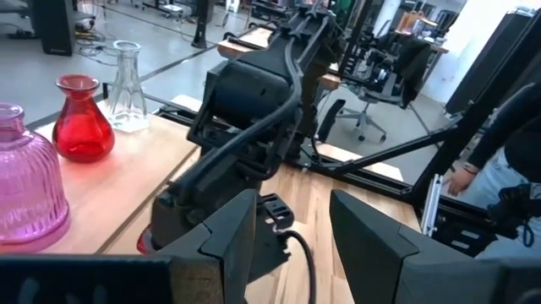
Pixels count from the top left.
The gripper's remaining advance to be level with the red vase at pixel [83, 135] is 9.1 inches.
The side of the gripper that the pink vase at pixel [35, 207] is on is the left.
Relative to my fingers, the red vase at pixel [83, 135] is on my left.
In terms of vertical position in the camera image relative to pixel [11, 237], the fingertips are further up.
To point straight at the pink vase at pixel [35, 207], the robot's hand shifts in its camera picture down.
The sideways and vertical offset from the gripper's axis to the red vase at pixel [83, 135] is 9.8 inches to the left and 1.5 inches down.
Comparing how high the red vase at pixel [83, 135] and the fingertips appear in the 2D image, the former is higher.
